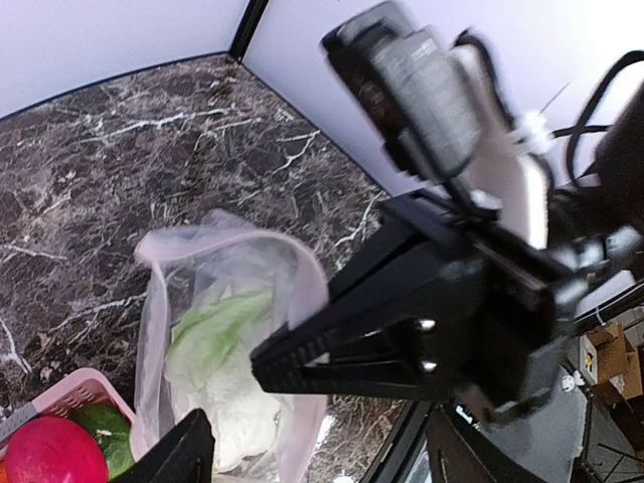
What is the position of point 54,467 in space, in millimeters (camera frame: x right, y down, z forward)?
(-166, 144, 145)

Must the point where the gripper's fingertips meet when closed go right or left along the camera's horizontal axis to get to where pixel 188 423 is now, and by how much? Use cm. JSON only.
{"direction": "left", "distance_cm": 3.6}

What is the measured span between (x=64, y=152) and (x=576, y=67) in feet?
2.607

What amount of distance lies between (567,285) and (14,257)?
1.518ft

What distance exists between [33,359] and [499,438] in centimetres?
66.3

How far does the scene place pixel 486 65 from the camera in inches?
3.11

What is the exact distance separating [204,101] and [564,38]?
24.89 inches

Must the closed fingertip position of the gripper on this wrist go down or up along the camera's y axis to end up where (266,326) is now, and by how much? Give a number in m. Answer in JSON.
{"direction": "up", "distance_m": 0.020}

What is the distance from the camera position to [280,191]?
20.91 inches

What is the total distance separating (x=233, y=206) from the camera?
47.4 centimetres

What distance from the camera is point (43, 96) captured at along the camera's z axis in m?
0.413

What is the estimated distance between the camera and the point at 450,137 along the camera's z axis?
0.086 m

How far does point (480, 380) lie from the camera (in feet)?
0.361

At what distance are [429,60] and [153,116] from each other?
0.530 metres

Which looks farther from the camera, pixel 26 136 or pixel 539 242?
pixel 26 136

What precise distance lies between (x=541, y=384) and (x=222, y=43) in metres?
0.834

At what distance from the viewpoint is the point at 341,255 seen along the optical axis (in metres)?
0.518

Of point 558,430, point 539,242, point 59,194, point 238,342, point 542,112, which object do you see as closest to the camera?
point 539,242

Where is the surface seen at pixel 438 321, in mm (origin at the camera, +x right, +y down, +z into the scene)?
(41, 26, 107)

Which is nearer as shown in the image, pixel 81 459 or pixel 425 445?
pixel 81 459

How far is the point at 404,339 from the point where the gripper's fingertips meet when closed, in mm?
52

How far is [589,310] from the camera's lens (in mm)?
568

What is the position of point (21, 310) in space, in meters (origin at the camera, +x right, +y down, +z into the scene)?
(-0.309, 0.071, 0.270)

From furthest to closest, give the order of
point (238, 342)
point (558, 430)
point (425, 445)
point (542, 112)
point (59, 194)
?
point (558, 430)
point (542, 112)
point (425, 445)
point (59, 194)
point (238, 342)

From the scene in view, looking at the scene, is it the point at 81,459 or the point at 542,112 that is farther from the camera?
the point at 542,112

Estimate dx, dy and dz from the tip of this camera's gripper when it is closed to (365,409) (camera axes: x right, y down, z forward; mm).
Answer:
(64, 155, 306)

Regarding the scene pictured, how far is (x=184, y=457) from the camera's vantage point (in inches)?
2.68
